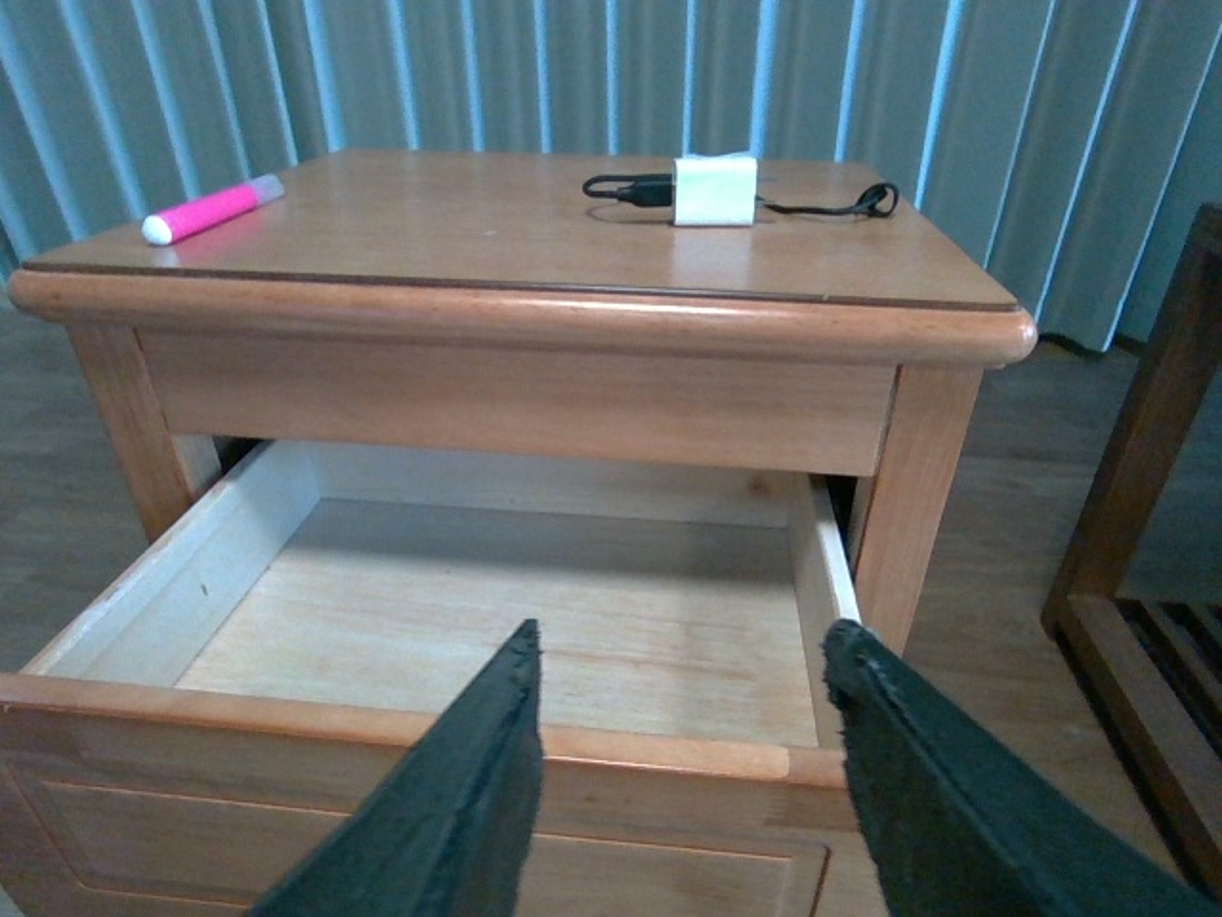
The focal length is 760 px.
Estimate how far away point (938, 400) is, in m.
0.36
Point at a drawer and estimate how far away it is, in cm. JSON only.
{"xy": [222, 705], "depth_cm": 25.9}
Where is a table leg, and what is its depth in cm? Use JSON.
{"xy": [936, 396], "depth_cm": 36.0}
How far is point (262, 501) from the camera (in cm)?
48.0
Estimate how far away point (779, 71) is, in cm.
148.5
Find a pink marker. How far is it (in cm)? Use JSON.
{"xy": [167, 228], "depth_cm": 40.3}
